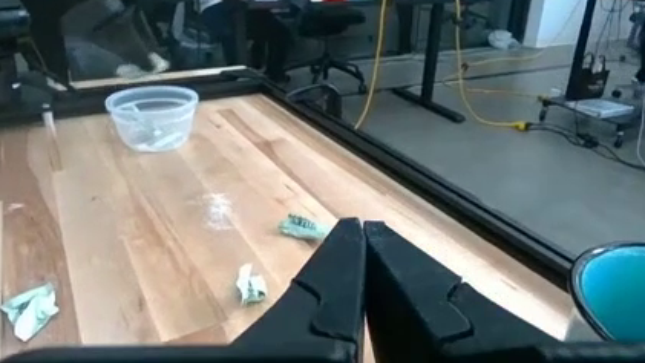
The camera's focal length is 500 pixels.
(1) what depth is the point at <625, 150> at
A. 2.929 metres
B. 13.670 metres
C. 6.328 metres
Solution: A.
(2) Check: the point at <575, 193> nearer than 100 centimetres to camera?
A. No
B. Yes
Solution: A.
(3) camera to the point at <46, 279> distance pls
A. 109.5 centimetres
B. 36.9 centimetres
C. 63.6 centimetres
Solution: B.
